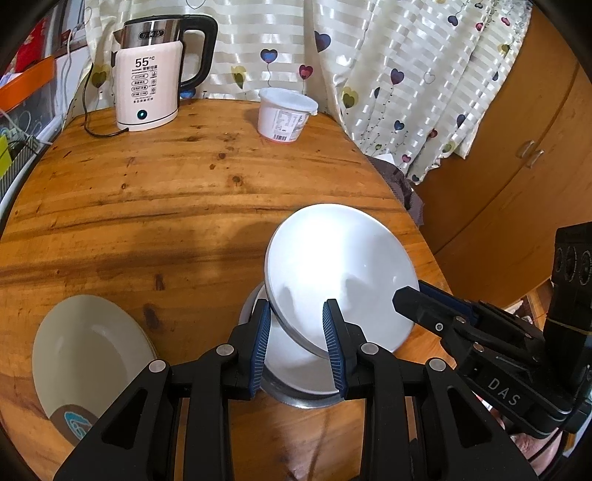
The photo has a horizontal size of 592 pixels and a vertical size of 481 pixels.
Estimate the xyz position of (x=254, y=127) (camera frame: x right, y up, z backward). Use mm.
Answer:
(-84, 257, -431)

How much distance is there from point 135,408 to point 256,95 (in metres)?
0.697

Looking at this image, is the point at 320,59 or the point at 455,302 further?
the point at 320,59

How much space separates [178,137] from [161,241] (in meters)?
0.236

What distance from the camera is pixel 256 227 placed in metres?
0.281

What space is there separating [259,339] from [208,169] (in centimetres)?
30.0

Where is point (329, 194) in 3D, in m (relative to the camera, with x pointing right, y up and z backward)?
(0.057, 0.090, -0.366)

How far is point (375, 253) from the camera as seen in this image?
0.171m

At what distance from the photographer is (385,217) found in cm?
38.3

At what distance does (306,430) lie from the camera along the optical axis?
165 millimetres

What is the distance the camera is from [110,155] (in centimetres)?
27.1

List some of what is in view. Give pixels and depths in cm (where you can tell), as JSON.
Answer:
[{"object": "electric kettle", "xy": [148, 78], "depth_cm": 25.2}, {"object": "round wooden table", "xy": [155, 207], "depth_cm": 25.0}, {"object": "heart-print curtain", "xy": [370, 56]}, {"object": "cream plate", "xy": [89, 355]}, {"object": "white bowl", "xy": [333, 274], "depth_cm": 16.9}, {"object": "lidded white tub", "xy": [285, 117], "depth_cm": 36.4}]

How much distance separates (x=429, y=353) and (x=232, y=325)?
0.857ft

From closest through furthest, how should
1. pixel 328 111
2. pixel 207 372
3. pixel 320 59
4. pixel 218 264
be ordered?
pixel 207 372
pixel 218 264
pixel 320 59
pixel 328 111

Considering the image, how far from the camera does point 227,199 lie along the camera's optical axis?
0.293 meters

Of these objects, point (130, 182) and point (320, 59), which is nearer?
point (130, 182)

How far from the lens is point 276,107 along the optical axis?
1.146 feet

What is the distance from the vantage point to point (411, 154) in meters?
0.838
